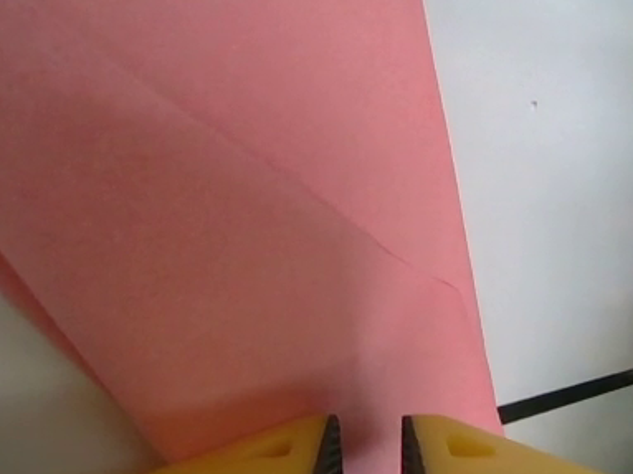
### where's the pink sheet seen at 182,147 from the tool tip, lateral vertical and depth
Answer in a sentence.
Getting the fingertips onto the pink sheet requires moving 2.2 cm to the left, 4.4 cm up and 0.3 cm forward.

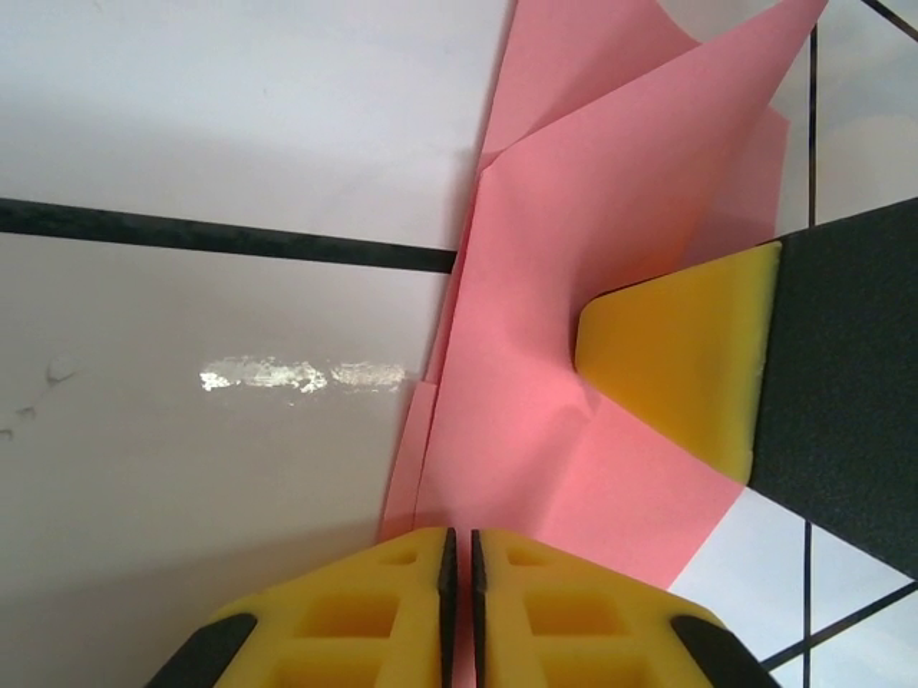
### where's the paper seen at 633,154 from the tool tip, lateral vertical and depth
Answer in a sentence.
Getting the fingertips onto the paper seen at 633,154 requires moving 3.6 cm to the right, 5.6 cm up and 5.8 cm forward.

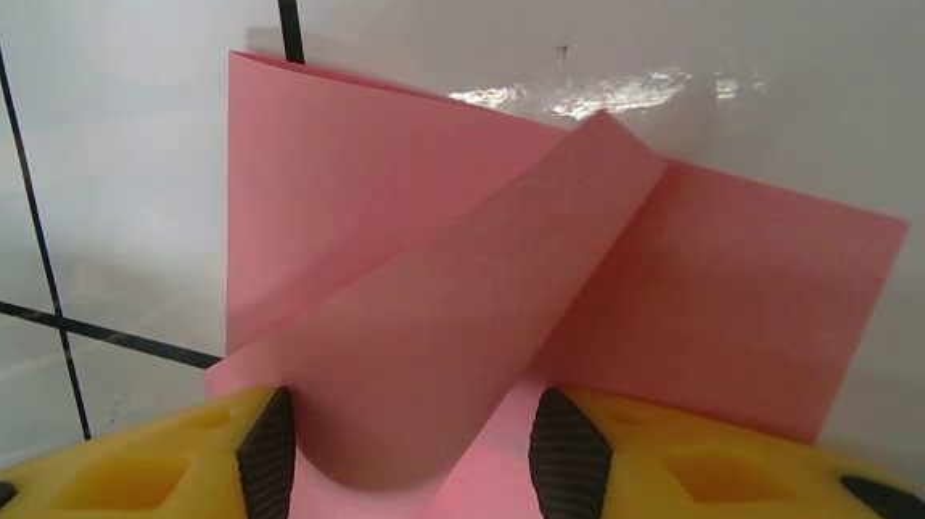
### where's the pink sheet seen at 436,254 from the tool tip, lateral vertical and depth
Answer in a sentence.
Getting the fingertips onto the pink sheet requires moving 0.2 cm to the right, 2.1 cm up and 1.1 cm forward.

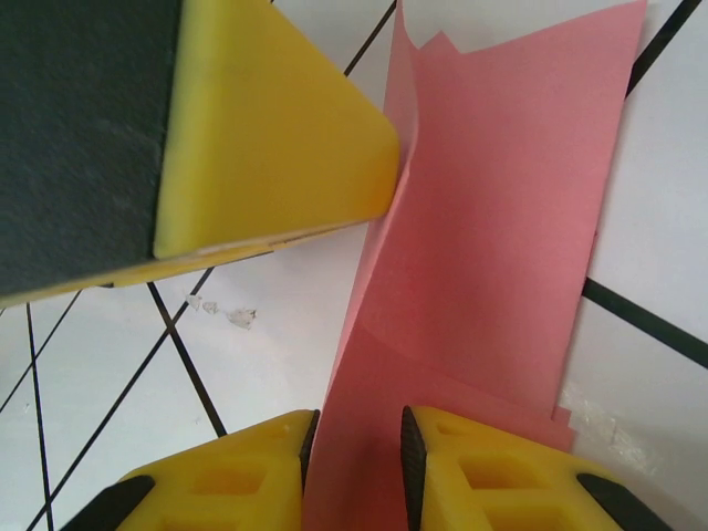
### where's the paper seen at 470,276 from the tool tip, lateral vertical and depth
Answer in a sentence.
Getting the fingertips onto the paper seen at 470,276 requires moving 2.5 cm to the right, 2.5 cm up and 2.4 cm forward.

